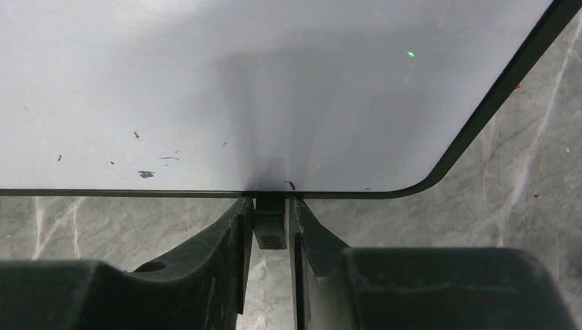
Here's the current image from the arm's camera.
Judge whether the spot at pixel (271,80) lies more than 210 mm away from the camera.
1. No
2. Yes

1.

Distance of the spot at pixel (56,238) from the lens?
1. 93 mm
2. 171 mm
3. 27 mm
4. 50 mm

2.

what is distance between the spot at pixel (16,165) and the spot at pixel (221,308)
1. 189 mm
2. 65 mm
3. 93 mm
4. 132 mm

3.

